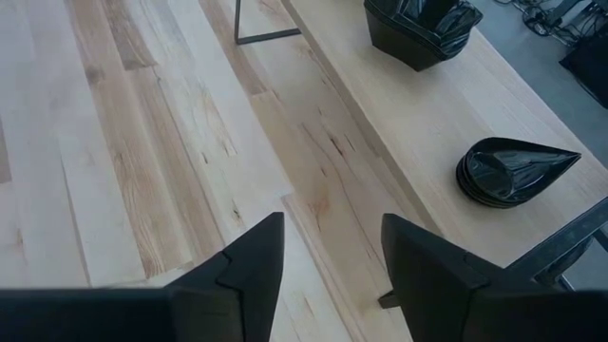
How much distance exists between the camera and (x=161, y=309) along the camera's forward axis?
1.42 inches

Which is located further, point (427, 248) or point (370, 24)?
point (370, 24)

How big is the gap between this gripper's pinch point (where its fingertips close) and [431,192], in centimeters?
13.9

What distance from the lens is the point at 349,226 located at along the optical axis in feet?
1.182

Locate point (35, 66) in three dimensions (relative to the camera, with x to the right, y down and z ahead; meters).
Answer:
(-0.324, -0.131, 0.371)

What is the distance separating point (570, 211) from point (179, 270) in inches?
13.42

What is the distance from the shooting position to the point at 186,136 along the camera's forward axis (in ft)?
1.214

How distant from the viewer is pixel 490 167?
0.217 meters

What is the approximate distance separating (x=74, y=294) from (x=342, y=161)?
374 mm

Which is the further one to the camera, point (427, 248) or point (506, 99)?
point (506, 99)

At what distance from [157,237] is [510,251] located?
30.6 cm

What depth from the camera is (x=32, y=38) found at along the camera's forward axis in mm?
387

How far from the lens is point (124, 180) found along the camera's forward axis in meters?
0.330

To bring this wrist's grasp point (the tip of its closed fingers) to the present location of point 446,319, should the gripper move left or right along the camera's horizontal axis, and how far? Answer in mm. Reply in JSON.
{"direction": "right", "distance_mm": 21}

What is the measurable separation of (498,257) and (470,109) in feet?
0.435

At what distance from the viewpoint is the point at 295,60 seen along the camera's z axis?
46.8cm

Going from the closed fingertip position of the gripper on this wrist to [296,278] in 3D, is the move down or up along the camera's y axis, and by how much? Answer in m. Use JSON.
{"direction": "down", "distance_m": 0.088}

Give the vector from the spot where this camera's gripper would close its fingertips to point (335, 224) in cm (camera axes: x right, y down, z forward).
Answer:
(2.4, 3.8, 24.9)

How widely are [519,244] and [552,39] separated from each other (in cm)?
311.2

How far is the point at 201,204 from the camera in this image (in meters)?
0.336

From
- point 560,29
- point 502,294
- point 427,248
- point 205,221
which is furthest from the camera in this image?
point 560,29

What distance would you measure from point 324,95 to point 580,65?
8.899 ft

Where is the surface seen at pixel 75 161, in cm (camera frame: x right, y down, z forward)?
(-24.5, -1.5, 32.7)

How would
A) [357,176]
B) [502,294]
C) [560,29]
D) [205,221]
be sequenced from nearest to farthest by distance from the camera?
[502,294]
[205,221]
[357,176]
[560,29]

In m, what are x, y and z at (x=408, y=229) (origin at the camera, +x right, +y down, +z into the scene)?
(0.030, 0.016, 0.091)

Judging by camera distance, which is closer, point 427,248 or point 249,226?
point 427,248

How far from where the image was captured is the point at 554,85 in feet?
7.161
